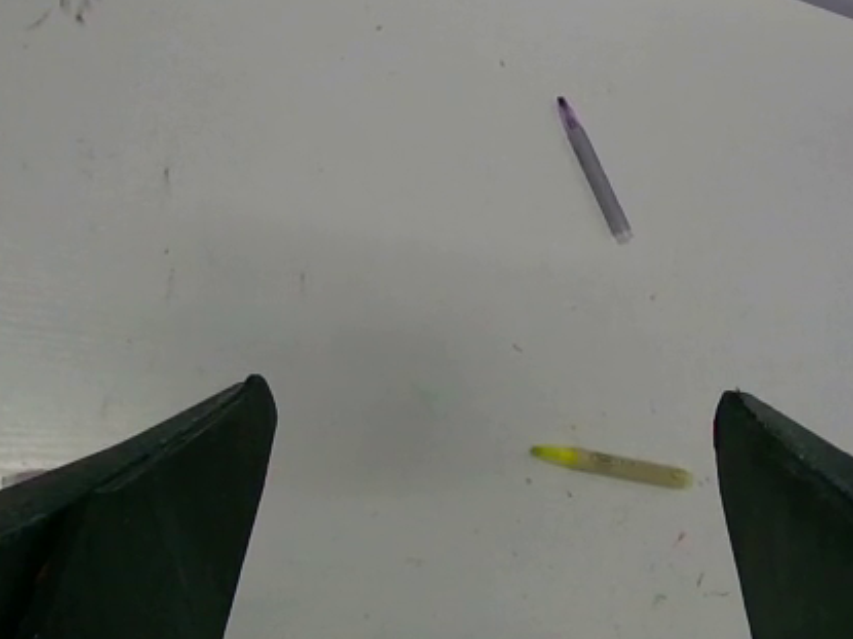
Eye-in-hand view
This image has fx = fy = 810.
<question>If this image were projected onto a see-through screen, is the grey-purple pen at (595, 171) on the right or left for viewers on the projector's side?</question>
<answer>Right.</answer>
<question>Which edge of the image, right or left, is the gripper closer to than the grey-purple pen at (595, 171) is?</question>
<answer>Left.</answer>
